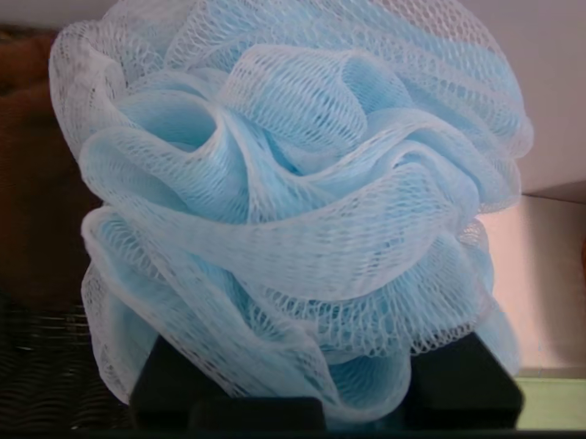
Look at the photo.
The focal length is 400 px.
> At what distance from the camera does point 561,338 appear?
Approximately 37.8 cm.
> Nearer to camera: point 543,287, or point 570,144?
Point 570,144 sits closer.
> distance from camera to point 0,174?
About 15.4 cm.
> Range to point 582,188?
I'd say 39.8 cm.
> From where the camera sits, does point 564,67 lie nearer than point 13,124? True or false?
false
